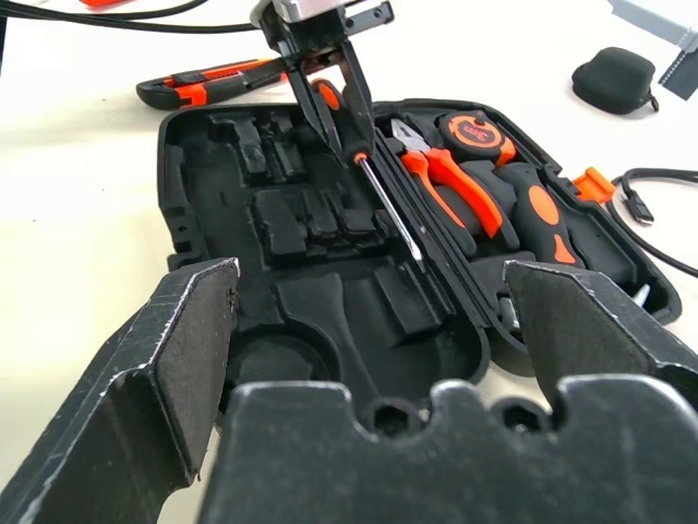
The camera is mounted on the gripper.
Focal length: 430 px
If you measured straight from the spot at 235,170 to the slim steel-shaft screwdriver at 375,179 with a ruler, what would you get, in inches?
3.8 inches
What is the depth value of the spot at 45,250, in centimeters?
23.6 centimeters
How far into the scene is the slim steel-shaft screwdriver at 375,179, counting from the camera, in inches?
11.2 inches
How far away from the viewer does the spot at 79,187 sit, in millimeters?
271 millimeters
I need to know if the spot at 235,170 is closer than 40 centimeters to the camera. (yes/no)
yes
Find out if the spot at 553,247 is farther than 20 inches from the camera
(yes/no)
no
